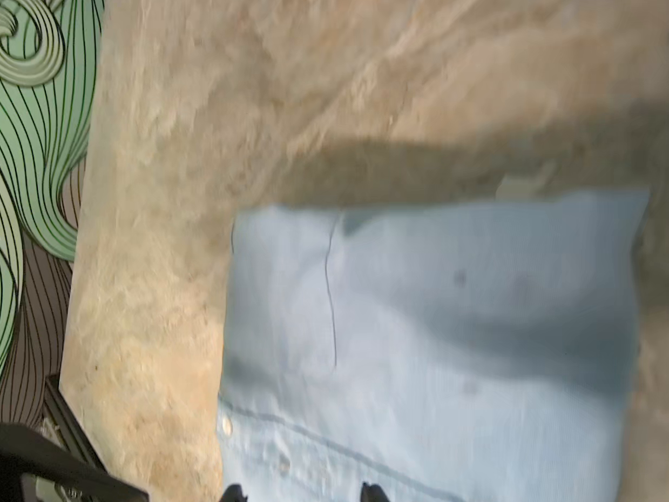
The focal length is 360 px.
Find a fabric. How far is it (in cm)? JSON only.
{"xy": [431, 345], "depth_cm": 14.2}
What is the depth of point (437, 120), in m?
0.193
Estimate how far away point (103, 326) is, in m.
0.481
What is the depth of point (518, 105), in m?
0.168
